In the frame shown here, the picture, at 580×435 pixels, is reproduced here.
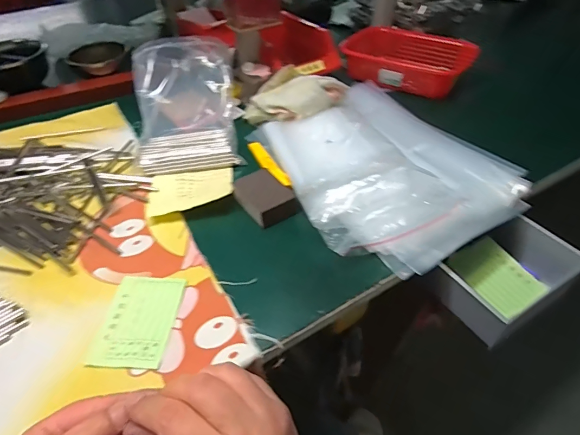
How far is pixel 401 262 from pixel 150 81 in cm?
45.8

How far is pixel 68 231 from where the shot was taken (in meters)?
0.441

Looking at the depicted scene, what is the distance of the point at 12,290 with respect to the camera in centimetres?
38.7

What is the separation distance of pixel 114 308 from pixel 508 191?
448 mm

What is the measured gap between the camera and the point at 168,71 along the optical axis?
1.936ft

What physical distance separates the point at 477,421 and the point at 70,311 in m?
0.915

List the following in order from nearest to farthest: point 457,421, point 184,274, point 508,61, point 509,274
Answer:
point 184,274
point 509,274
point 457,421
point 508,61

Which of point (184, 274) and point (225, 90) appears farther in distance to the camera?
point (225, 90)

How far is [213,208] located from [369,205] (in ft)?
0.608

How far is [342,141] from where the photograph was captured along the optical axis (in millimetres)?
506

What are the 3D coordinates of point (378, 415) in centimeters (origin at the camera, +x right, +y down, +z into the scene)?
(22.2, 49.5, 95.7)

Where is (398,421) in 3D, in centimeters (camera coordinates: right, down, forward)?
(26.8, 50.2, 94.0)

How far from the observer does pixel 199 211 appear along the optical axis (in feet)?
1.502

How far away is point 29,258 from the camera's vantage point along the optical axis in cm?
42.2

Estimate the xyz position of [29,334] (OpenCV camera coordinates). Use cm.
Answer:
(-24.2, 10.9, 35.4)

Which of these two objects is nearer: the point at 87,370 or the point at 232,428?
the point at 232,428

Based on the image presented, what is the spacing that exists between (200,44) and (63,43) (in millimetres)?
375

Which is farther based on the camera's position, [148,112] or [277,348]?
[148,112]

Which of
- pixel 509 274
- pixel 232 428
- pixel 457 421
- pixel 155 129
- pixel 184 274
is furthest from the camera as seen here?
pixel 457 421

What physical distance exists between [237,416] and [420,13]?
28.27 inches

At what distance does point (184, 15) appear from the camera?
782 mm

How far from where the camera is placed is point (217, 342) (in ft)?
1.119

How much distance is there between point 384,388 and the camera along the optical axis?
0.967m
